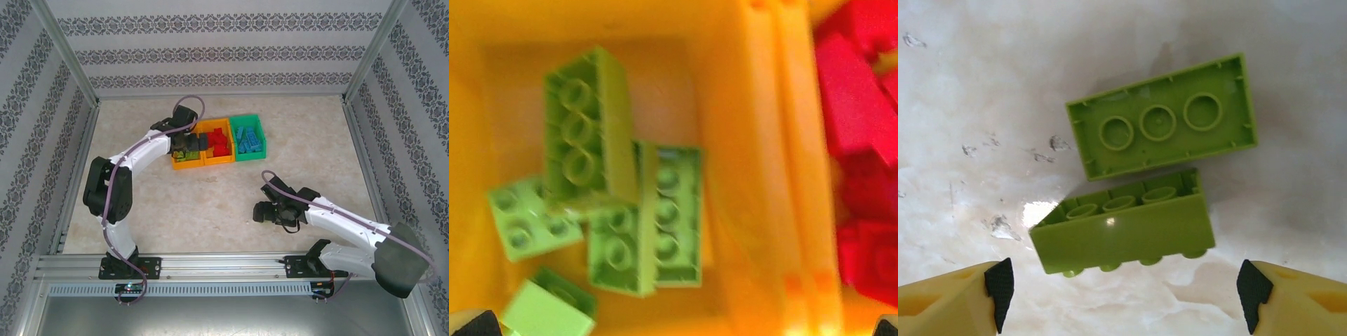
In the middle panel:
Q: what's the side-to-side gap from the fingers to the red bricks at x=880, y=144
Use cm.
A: 8.7 right
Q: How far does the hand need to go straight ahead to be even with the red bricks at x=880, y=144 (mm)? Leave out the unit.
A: 91
